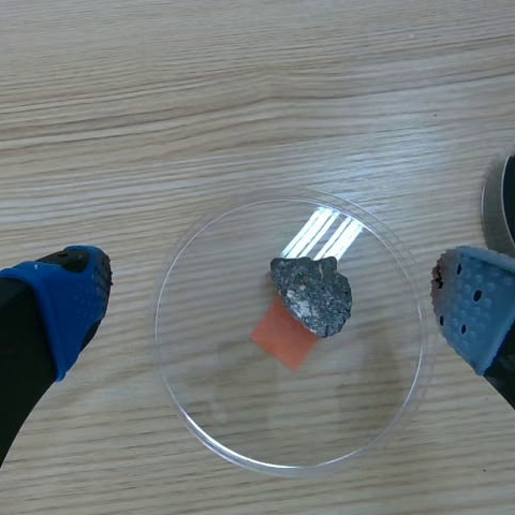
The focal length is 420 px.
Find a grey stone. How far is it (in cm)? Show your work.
Location: (314, 294)
Opposite edges: (310, 258), (313, 332)
Size in the image = sqrt((313 - 310)^2 + (332 - 258)^2) = 74 px
Real size ≈ 2.4 cm
Depth = focal length * real size / size in the image = 420 * 2.4 / 74 = 13.6 cm
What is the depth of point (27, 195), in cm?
16.2
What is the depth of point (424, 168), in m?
0.165
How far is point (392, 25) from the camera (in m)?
0.183
